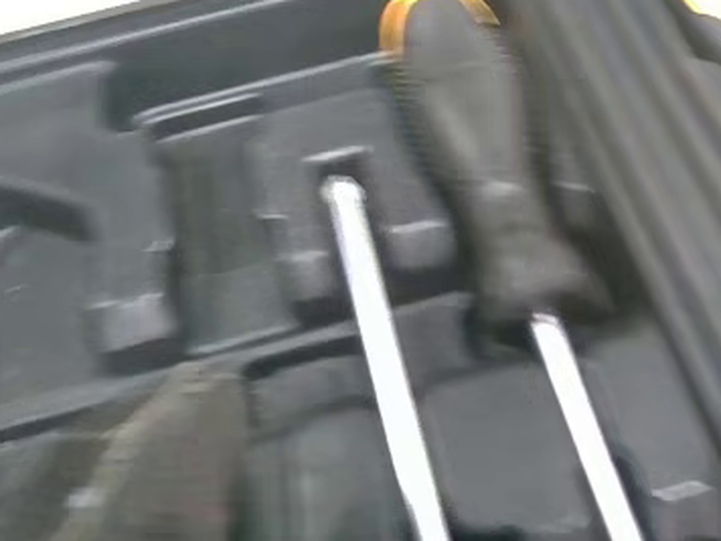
### Let me know whether the spot at (94, 238) is farther from the camera than 22 cm.
No

### Where along the depth axis is the spot at (223, 341), counting from the camera? Roughly is fine.
Around 15 cm.

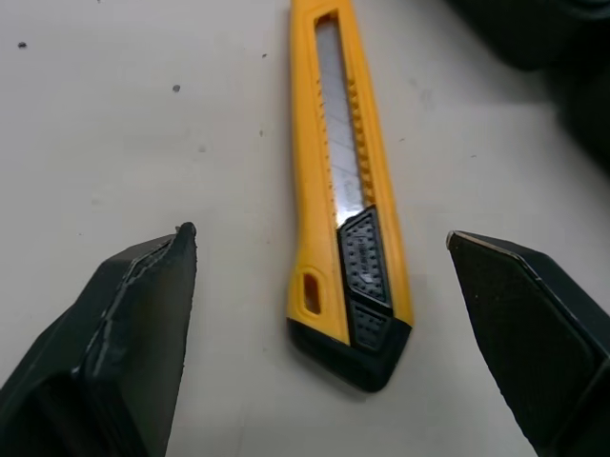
### Let me know whether the spot at (270, 437) is farther from the camera than 6 cm.
Yes

### Where along the depth axis is the spot at (367, 188), counting from the camera? Roughly is fine.
Around 12 cm.

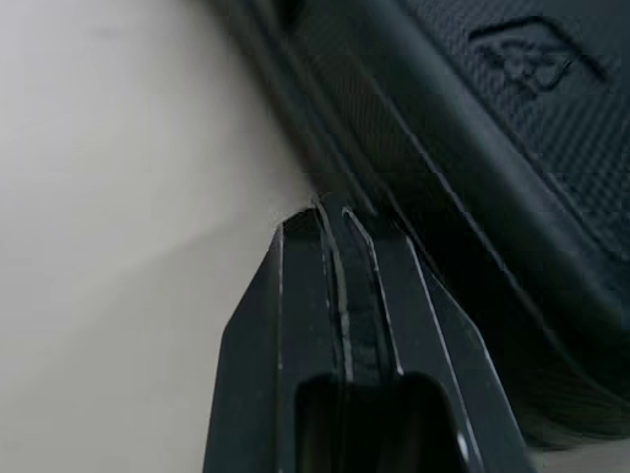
### Let me know whether the spot at (425, 183) is farther from the camera than 4 cm.
Yes

### Where along the depth axis is the spot at (525, 121), counting from the camera? Roughly is fine.
Around 8 cm.

